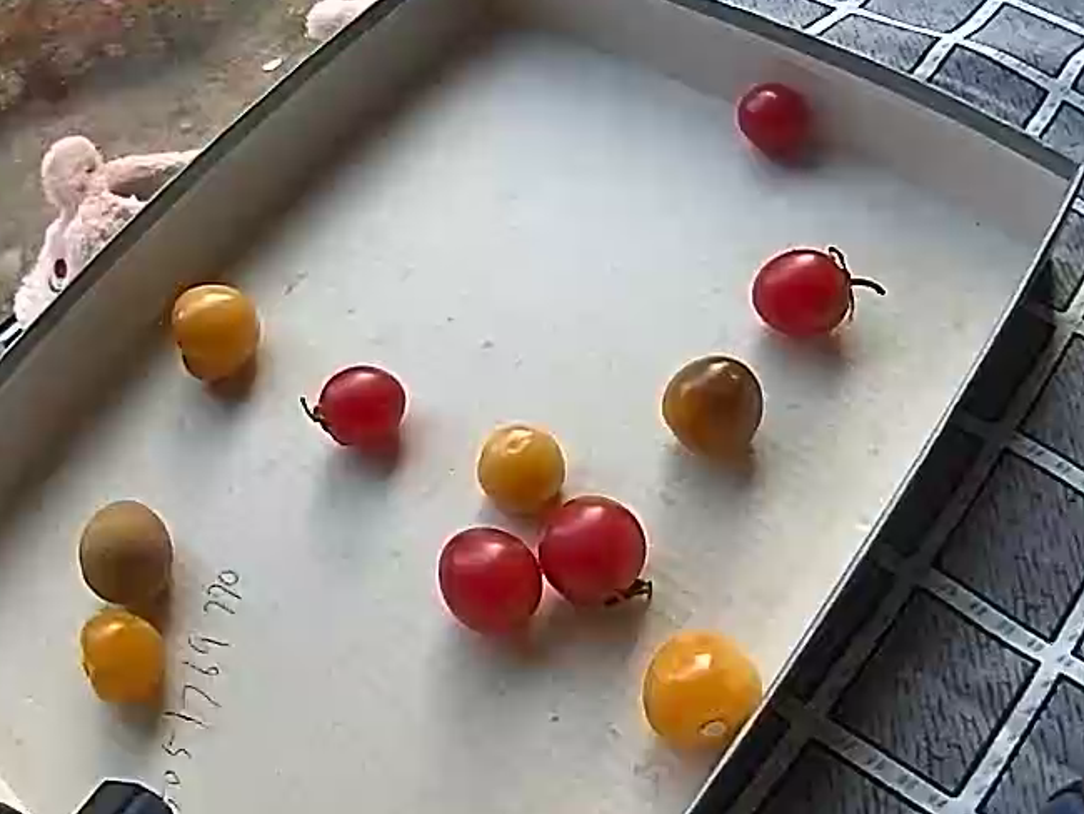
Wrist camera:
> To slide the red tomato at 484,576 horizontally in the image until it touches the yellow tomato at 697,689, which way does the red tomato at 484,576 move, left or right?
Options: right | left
right
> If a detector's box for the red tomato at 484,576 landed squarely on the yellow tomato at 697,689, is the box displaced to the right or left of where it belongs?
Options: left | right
right
